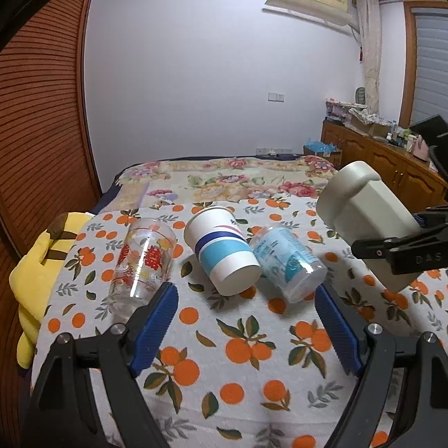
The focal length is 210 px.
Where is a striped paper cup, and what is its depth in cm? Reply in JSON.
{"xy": [223, 250], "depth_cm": 20.9}
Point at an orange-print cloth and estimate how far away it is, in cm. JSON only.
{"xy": [249, 348], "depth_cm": 18.0}
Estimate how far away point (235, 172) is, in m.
1.174
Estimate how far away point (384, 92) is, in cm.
148.5
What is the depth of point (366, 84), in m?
1.547
